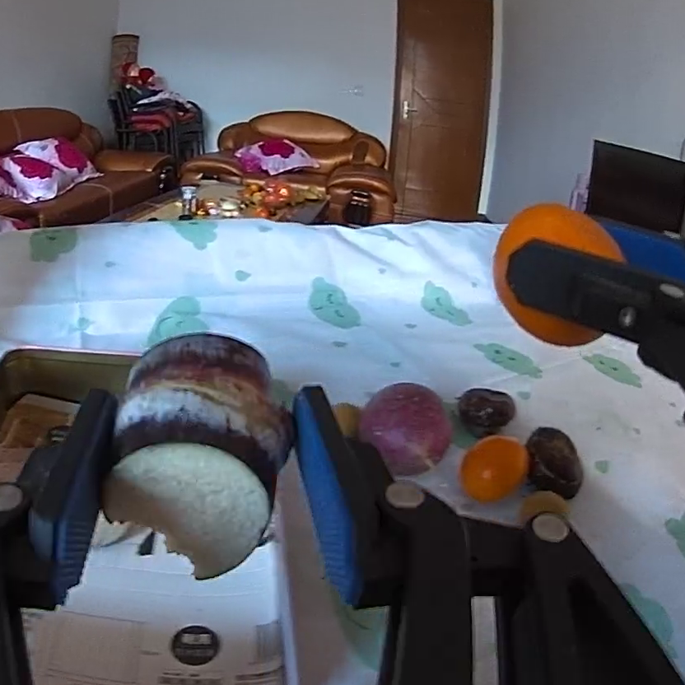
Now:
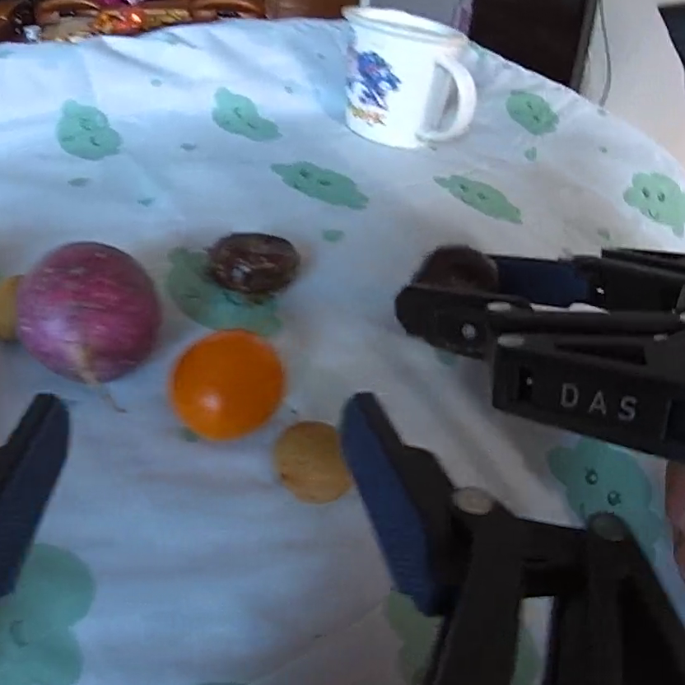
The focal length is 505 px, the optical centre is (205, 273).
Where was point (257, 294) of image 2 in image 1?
[491, 427]
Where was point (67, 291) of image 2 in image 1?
[411, 409]
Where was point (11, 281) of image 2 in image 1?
[343, 406]
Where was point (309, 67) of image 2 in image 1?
[487, 266]
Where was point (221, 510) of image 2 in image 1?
hidden
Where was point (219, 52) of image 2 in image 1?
[424, 249]
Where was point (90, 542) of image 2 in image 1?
hidden
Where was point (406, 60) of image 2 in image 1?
hidden
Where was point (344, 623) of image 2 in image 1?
hidden
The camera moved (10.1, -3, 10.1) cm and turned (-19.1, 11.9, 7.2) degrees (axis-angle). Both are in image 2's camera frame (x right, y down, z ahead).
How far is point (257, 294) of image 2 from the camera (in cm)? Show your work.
In image 1: (491, 427)
Lens distortion: too large to triangulate
Estimated depth ≈ 21.1 cm
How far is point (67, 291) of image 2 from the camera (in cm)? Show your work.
In image 1: (411, 409)
Lens distortion: too large to triangulate
Estimated depth ≈ 15.9 cm
